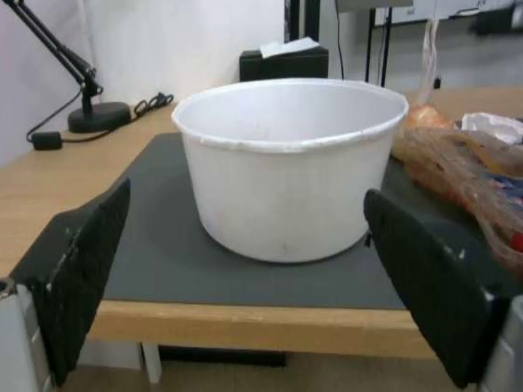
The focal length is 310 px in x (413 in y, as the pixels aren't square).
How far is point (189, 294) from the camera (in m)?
0.258
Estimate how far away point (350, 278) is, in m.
0.257
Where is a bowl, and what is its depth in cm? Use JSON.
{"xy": [291, 172], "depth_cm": 22.5}
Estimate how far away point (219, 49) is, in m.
0.831
